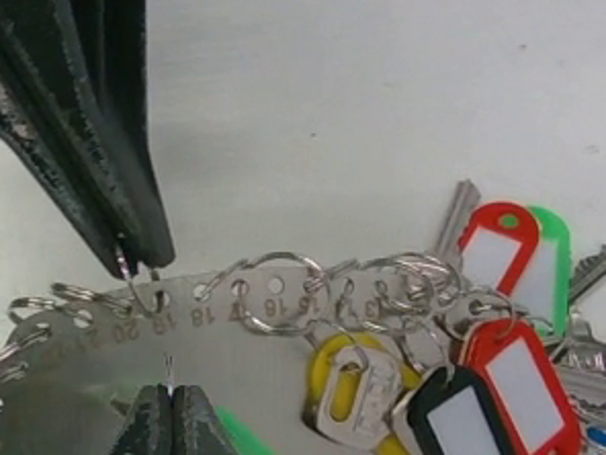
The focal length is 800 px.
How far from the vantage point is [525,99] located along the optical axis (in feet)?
0.931

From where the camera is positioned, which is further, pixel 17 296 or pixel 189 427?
pixel 17 296

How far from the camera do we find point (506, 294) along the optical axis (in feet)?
0.807

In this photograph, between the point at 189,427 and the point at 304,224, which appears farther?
the point at 304,224

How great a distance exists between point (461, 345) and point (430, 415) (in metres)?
0.023

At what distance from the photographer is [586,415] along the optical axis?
0.234m

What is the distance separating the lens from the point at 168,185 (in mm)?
257

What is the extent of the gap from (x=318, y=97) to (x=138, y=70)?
0.315 feet

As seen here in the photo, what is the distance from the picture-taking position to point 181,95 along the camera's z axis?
0.888ft

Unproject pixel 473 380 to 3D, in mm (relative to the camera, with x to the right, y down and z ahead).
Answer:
(44, 40, 213)

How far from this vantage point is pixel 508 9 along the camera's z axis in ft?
0.979

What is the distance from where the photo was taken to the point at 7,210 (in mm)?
247

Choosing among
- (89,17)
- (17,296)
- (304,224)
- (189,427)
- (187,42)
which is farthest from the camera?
(187,42)

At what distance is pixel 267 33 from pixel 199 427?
0.638 ft

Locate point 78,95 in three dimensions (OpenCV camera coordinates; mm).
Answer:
(-43, -25, 150)

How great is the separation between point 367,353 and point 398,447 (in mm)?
26

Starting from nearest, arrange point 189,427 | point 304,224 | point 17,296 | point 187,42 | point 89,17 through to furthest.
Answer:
point 189,427, point 89,17, point 17,296, point 304,224, point 187,42

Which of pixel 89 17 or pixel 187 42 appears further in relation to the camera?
pixel 187 42

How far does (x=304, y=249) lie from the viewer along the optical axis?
25.3cm

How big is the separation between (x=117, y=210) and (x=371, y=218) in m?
0.112

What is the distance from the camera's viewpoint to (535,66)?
290 millimetres

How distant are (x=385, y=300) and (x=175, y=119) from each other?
0.093m

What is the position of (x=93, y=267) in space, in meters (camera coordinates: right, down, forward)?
(-0.065, 0.012, 0.242)
